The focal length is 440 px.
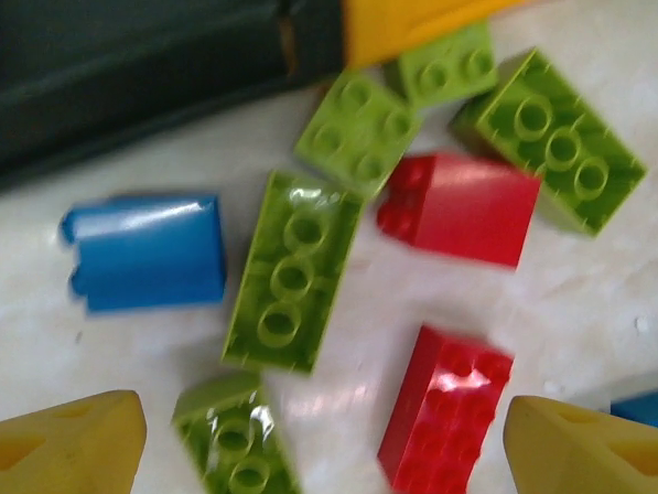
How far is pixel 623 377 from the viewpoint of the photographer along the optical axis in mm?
200

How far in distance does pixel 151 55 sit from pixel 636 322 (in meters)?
0.220

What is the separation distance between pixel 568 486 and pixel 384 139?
0.340 feet

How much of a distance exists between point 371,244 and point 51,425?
11.8cm

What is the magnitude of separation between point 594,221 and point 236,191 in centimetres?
13.0

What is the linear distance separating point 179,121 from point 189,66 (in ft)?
0.047

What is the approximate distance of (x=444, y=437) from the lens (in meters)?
0.164

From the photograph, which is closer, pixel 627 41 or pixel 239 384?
pixel 239 384

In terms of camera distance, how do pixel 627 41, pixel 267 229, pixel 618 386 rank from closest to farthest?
pixel 267 229
pixel 627 41
pixel 618 386

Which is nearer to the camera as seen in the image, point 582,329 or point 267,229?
point 267,229

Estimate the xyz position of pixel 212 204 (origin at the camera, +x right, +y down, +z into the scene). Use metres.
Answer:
(-0.033, -0.012, 0.122)

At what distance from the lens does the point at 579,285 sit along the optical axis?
187mm

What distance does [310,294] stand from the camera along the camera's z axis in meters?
0.145

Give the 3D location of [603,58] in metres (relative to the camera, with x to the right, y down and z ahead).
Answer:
(0.107, -0.073, 0.171)

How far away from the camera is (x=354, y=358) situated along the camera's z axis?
6.82 inches

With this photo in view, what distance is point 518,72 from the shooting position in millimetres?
142

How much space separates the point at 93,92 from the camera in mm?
103

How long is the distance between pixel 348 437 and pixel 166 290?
102 millimetres

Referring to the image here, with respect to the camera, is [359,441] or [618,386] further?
[618,386]

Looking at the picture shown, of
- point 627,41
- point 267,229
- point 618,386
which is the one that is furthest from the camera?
point 618,386

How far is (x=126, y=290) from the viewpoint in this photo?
0.122m

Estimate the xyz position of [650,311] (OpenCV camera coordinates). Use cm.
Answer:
(14.6, 2.9, 19.7)

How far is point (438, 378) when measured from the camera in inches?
6.31
